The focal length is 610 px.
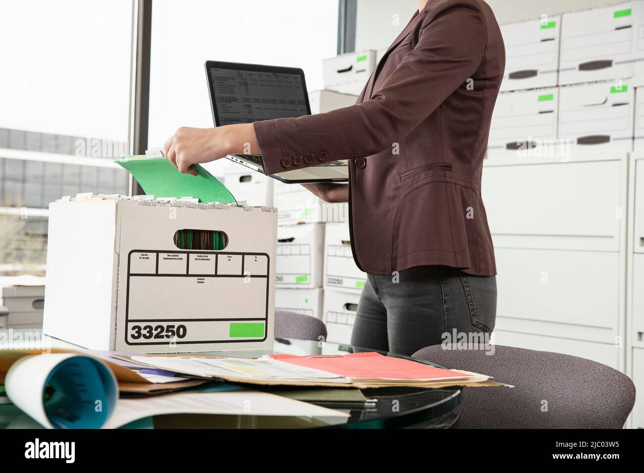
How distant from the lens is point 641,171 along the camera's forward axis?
2158 millimetres

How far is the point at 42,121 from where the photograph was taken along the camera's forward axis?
2.45 m

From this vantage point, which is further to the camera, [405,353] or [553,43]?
[553,43]

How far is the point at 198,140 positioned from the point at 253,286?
23 centimetres

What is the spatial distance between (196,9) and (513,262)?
6.39 ft

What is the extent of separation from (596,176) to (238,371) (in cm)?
201

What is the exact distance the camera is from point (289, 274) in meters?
2.91

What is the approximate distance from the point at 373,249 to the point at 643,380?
1.54 m

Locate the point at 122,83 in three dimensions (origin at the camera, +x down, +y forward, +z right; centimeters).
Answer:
(-70, 279, -91)

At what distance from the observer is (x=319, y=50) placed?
3.71 meters

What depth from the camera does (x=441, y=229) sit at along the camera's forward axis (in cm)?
104

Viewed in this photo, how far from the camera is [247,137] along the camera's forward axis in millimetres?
884

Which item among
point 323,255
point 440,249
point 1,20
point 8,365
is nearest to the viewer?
point 8,365

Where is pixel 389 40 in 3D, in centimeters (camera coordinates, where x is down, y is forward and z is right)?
(-122, 379, 42)

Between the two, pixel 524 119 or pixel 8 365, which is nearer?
pixel 8 365

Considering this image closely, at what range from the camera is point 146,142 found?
2.86 m

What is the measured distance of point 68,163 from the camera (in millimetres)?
2523

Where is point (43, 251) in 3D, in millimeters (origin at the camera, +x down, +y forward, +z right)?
(60, 2436, -1106)

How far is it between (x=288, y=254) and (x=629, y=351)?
4.91ft

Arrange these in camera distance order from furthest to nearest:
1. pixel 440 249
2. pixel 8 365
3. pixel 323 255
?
pixel 323 255 → pixel 440 249 → pixel 8 365

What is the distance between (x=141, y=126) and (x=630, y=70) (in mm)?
2052

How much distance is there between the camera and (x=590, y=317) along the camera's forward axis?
7.39ft

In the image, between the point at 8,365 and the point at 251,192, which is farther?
the point at 251,192
